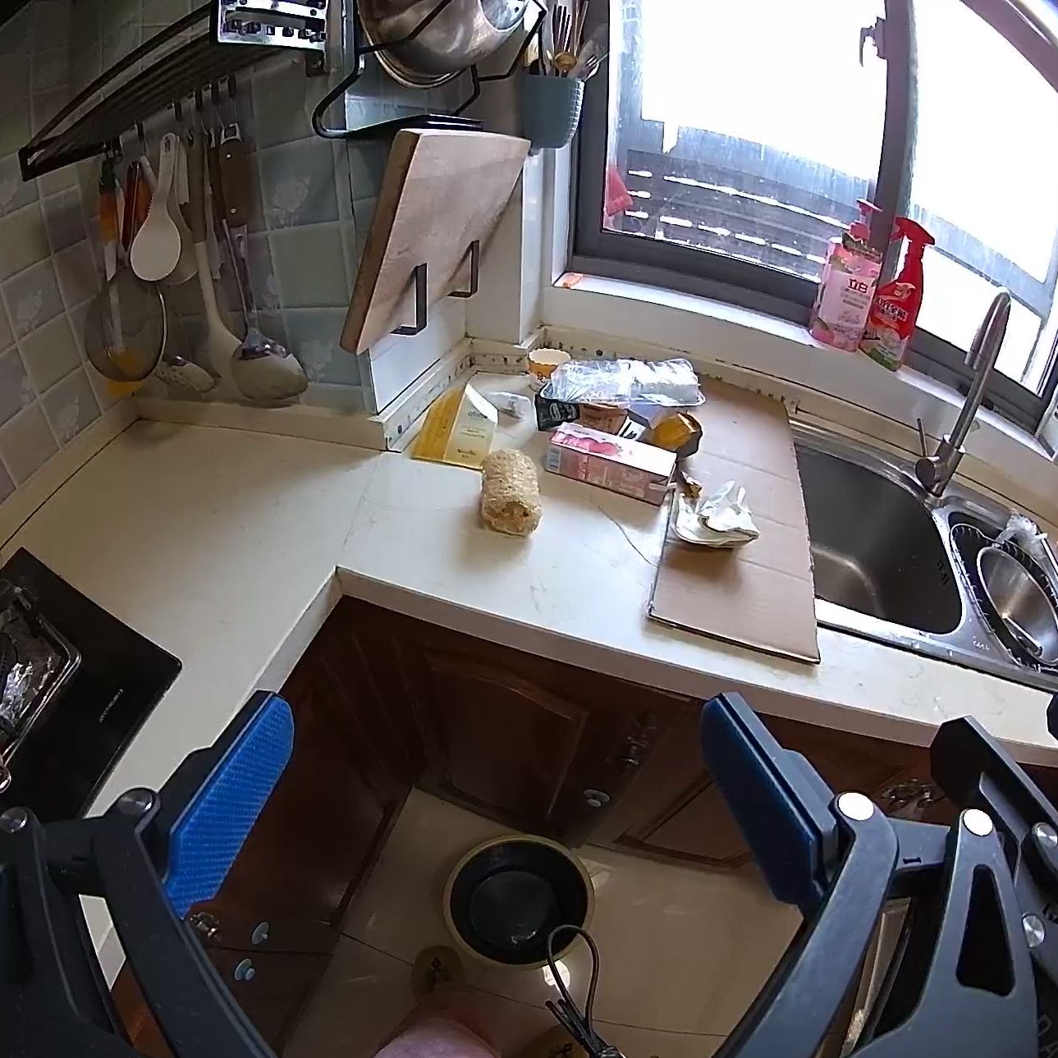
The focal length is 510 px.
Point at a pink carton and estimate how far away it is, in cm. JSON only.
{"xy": [595, 457], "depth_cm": 50.6}
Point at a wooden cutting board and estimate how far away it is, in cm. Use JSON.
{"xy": [449, 183], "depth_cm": 37.2}
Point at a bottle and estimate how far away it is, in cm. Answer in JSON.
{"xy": [850, 276], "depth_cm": 53.6}
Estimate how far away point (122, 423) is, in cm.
65.4
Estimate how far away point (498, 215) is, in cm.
54.6
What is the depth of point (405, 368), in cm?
58.3
